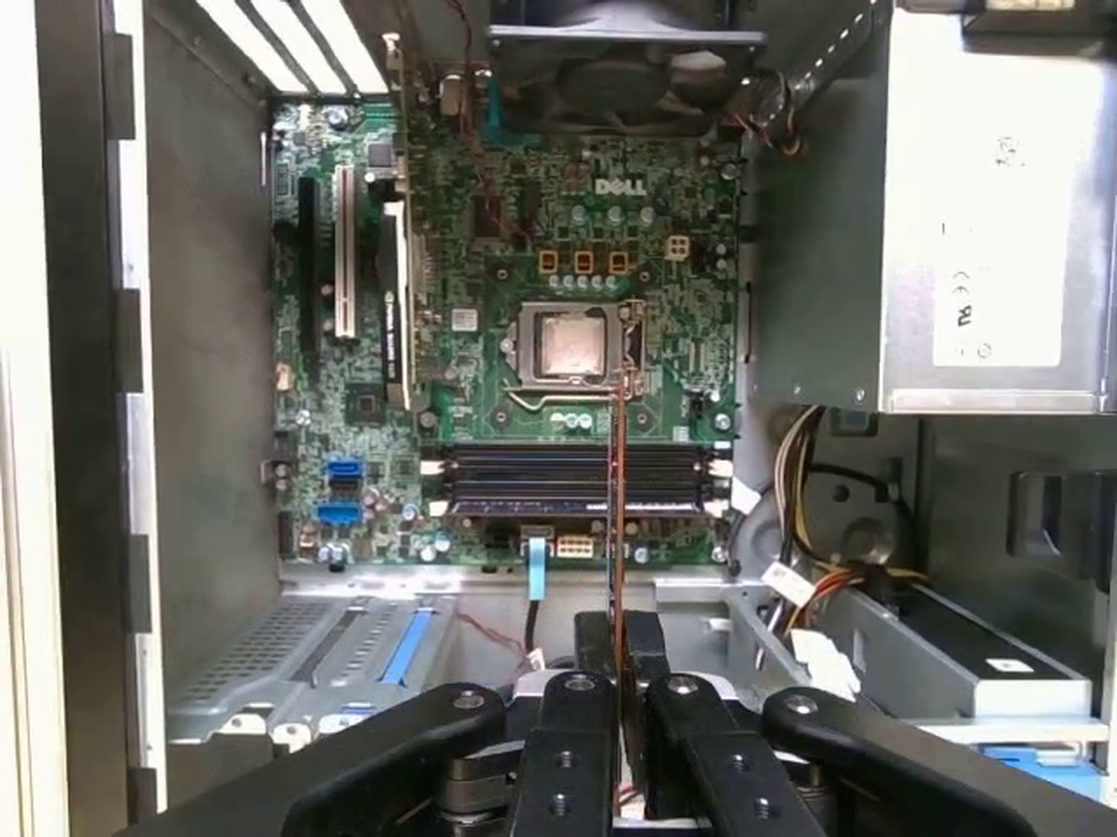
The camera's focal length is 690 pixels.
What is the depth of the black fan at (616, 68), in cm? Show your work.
Actual size ≈ 9.0 cm
Endpoints: (493, 68), (749, 68)
Size in pixels = 749 − 493 = 256 px
Distance = focal length × actual size ÷ size in pixels = 690 × 9.0 ÷ 256 = 24.3 cm
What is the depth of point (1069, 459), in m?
0.254
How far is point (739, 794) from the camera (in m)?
0.084
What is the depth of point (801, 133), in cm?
29.7
